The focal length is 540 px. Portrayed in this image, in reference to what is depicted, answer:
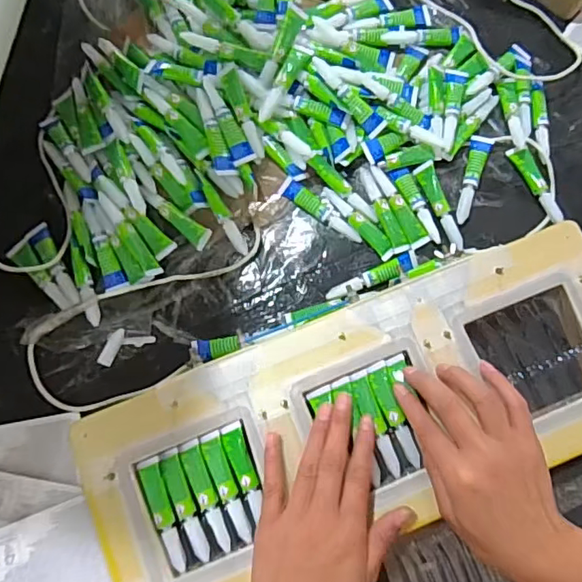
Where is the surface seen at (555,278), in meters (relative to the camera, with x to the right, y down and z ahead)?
(0.212, -0.010, 0.411)

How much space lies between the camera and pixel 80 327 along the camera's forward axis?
483mm

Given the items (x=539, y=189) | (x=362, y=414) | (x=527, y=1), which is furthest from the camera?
(x=527, y=1)

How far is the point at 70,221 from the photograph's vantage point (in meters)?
0.49

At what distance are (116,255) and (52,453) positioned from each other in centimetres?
16.6

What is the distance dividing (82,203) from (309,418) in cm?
26.7

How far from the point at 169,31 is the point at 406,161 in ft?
0.81

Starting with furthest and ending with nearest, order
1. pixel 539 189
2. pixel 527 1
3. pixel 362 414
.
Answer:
pixel 527 1 → pixel 539 189 → pixel 362 414

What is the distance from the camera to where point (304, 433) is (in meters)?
0.41

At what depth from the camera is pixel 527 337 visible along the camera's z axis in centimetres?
41.2

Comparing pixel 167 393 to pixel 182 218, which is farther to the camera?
pixel 182 218

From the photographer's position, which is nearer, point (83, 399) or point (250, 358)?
point (250, 358)

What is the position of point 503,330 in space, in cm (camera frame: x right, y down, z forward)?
(17.1, 3.1, 41.8)

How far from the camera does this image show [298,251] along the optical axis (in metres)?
0.48

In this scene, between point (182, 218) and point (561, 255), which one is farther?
point (182, 218)

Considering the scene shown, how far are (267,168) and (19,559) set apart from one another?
1.179 ft

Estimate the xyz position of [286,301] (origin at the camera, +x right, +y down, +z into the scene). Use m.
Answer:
(-0.001, 0.009, 0.475)

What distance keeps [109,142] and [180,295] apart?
146 mm

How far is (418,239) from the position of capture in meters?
0.46

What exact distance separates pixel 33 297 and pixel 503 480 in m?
0.40

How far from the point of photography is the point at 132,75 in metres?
0.50

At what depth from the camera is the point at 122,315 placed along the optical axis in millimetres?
476

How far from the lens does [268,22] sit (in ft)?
1.62
